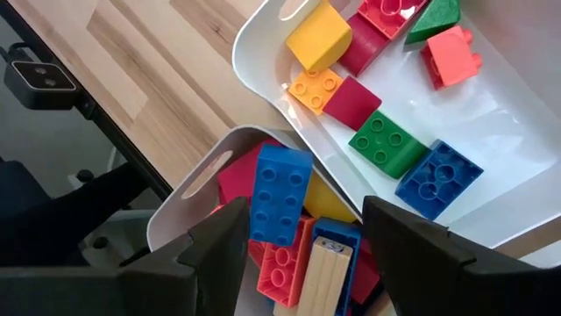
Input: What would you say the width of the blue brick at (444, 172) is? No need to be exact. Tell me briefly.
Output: roughly 5 centimeters
